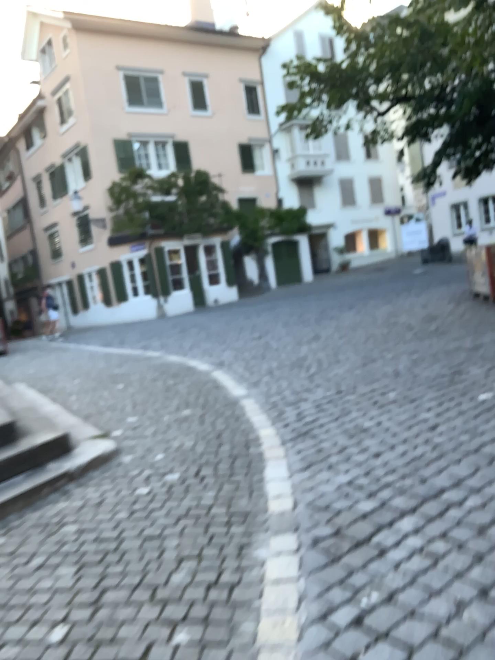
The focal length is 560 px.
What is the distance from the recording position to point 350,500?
9.57ft

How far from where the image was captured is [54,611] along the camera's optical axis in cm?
223

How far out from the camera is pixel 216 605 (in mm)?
2154

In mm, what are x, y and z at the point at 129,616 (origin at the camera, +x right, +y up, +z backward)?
(-453, -1133, -2146)

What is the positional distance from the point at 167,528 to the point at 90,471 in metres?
1.15

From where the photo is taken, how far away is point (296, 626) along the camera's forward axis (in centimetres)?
197

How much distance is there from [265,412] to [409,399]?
4.03 feet

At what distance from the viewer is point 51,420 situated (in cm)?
447

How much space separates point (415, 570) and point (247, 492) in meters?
1.20

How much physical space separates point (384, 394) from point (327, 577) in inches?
110

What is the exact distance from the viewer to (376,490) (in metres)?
2.99

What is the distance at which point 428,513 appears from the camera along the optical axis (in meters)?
2.64

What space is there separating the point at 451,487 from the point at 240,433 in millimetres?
1866

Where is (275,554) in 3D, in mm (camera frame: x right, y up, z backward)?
(132, -1032, -2479)

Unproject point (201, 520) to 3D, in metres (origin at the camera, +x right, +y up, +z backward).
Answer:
(-0.24, -1.03, -2.90)

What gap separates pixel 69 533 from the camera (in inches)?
114

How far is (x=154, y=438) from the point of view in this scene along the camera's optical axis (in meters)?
4.40
